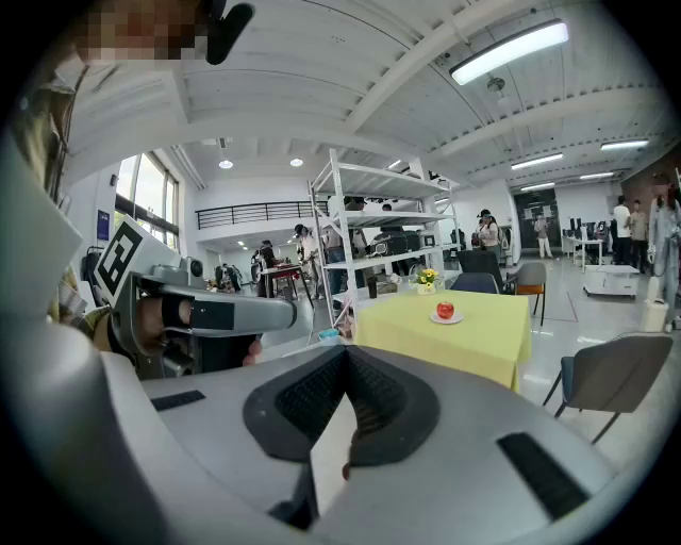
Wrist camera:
> What's the camera depth reading for the spot at pixel (x=471, y=179)? Measure in cm. Reply in plain English.
Somewhere near 371 centimeters.
> What's the camera's distance to the spot at pixel (x=451, y=226)? Measure in cm. Reply in plain English.
Depth: 512 centimeters.
> Which has the lower depth value, the spot at pixel (x=199, y=208) or the spot at pixel (x=211, y=248)? Reply in plain English.
The spot at pixel (x=199, y=208) is closer.
> Which is closer to where the photo was taken from, the spot at pixel (x=250, y=358) or the spot at pixel (x=203, y=301)? Reply in plain English.
That's the spot at pixel (x=203, y=301).
> what depth is the spot at pixel (x=411, y=185) at
Measure in cm. Reply in plain English.
183 centimeters or so.
> Give an estimate of the distance between the spot at pixel (x=211, y=248) and the spot at pixel (x=199, y=208). Measure in cm. Reply in plain English.
About 185 centimeters.
> The spot at pixel (x=451, y=226) from the spot at pixel (x=471, y=179), distance? Measure in cm. Reply in plain English.
They're about 181 centimeters apart.
